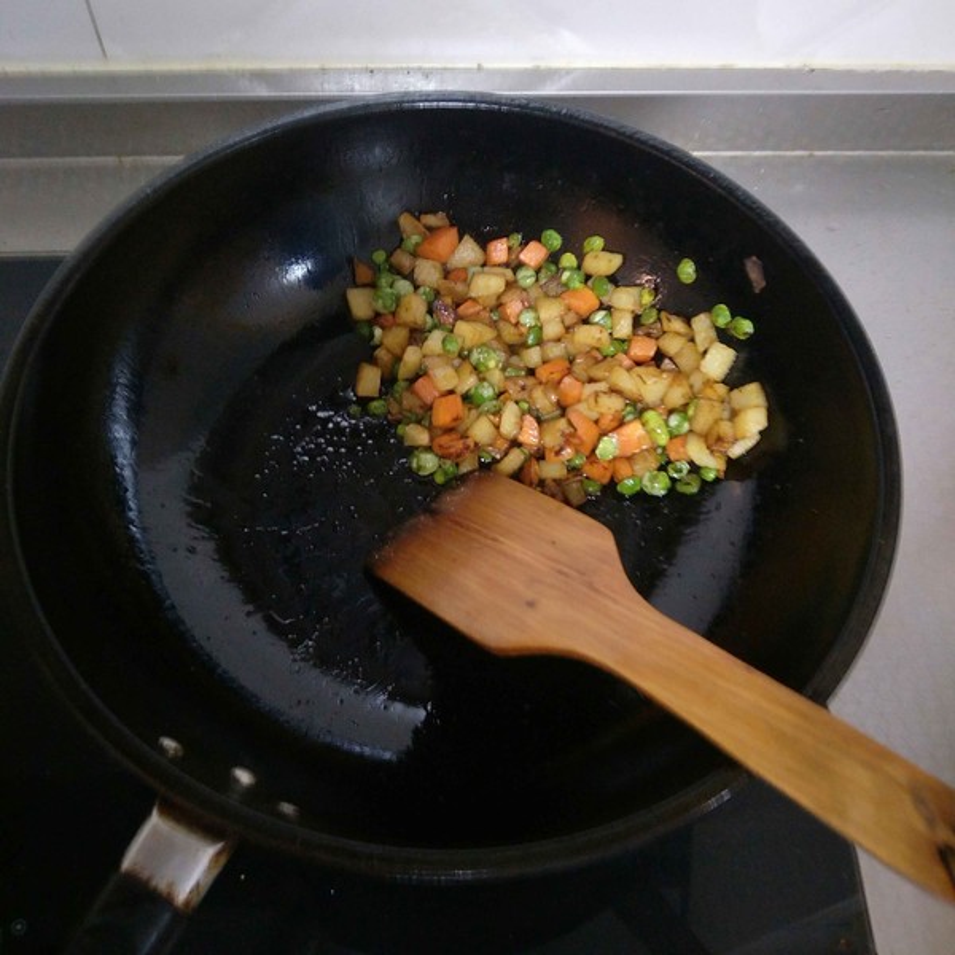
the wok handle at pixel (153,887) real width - 28mm
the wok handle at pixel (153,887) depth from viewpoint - 426mm
